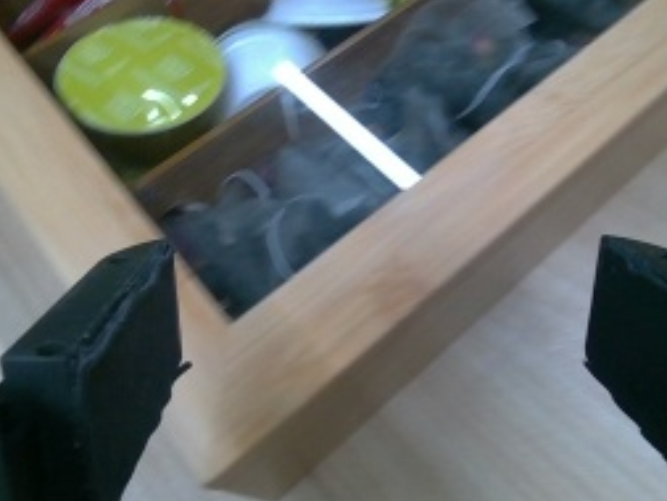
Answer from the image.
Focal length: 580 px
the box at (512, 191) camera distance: 0.142 meters
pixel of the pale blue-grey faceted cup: pale blue-grey faceted cup not visible
